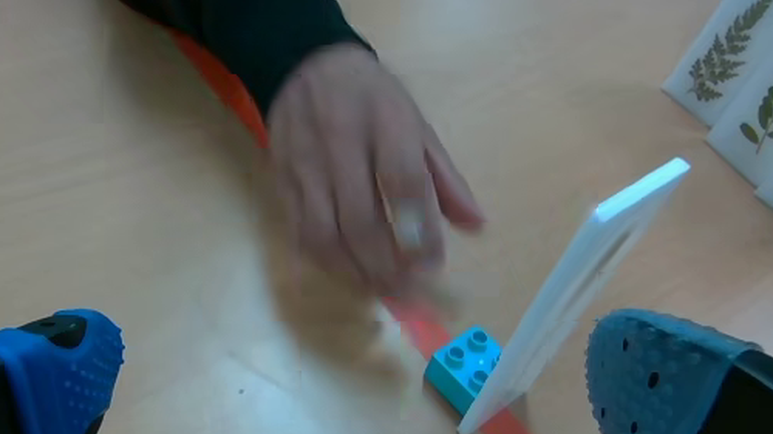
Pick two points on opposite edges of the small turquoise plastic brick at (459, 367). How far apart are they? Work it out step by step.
Actual size ≈ 3.7 cm
Opposite edges: (442, 396), (483, 331)
Apparent size = √((483 − 442)² + (396 − 331)²) = 77 px
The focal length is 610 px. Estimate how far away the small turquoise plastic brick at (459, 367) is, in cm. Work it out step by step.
Depth = focal length × actual size / apparent size = 610 × 3.7 / 77 = 29.3 cm
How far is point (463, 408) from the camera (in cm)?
28.2
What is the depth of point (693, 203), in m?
0.38
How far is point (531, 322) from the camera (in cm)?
20.5
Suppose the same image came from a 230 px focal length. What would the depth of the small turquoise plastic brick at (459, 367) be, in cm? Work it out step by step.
Depth = focal length × actual size / apparent size = 230 × 3.7 / 77 = 11.1 cm
